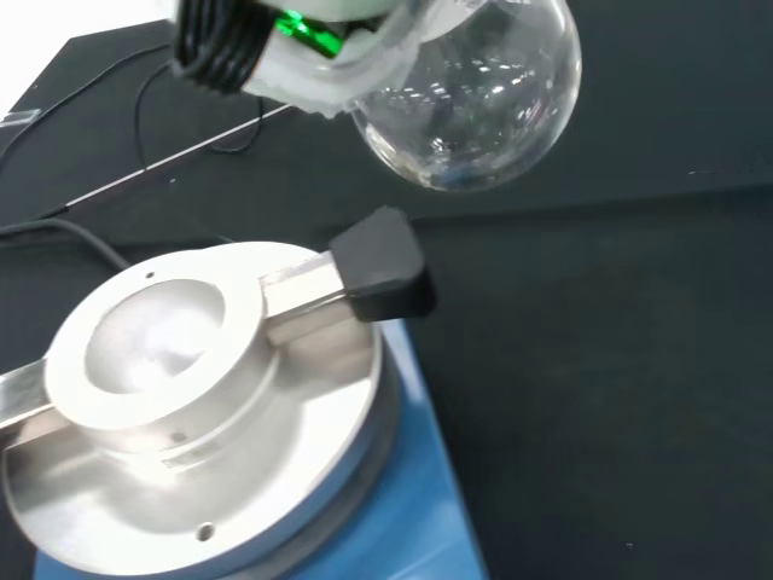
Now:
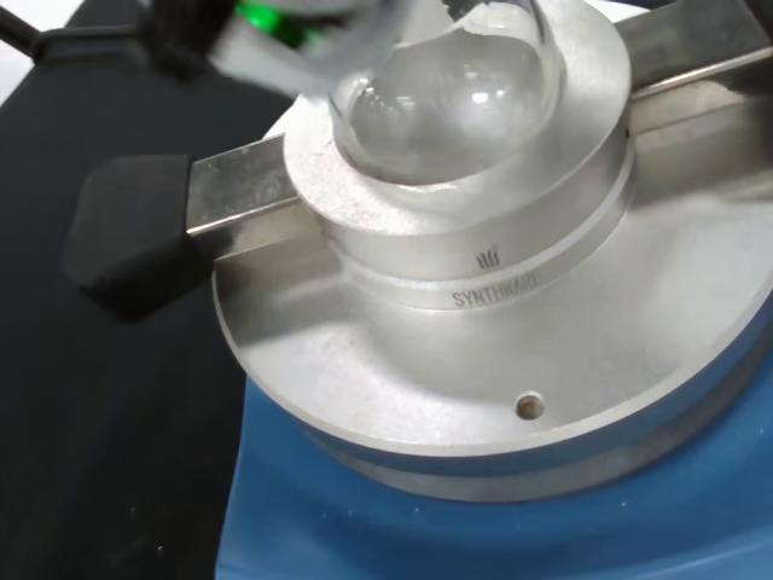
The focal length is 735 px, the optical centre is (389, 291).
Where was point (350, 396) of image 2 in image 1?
[92, 540]
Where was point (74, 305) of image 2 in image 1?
out of view
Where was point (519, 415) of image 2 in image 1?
[198, 538]
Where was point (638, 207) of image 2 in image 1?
[289, 388]
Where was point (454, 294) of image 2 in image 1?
[162, 460]
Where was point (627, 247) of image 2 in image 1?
[277, 416]
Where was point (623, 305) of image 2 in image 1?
[270, 456]
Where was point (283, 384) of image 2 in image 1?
[47, 537]
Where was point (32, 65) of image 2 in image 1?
out of view
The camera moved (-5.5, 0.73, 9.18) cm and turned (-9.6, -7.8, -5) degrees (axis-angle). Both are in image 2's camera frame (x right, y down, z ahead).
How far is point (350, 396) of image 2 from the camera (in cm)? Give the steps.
In image 1: (92, 540)
Lens distortion: small
Corrected for the turn = (92, 540) rotated by (9.6, 7.8, 5) degrees = (198, 381)
Disparity in x = 198 - 350 = -152 px
Pixels from centre = 198 - 389 = -191 px
Depth = (focal length * move right - pixels from centre * move ahead) / disparity = (735 * (-5.5) - (-191) * 9.18) / (-152) = (-4042.5 - (-1753.38)) / (-152) = -2289.12 / (-152) = 15.1 cm
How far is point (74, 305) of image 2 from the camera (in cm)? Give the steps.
In image 1: out of view, so can't triangulate
Depth: about 34.2 cm
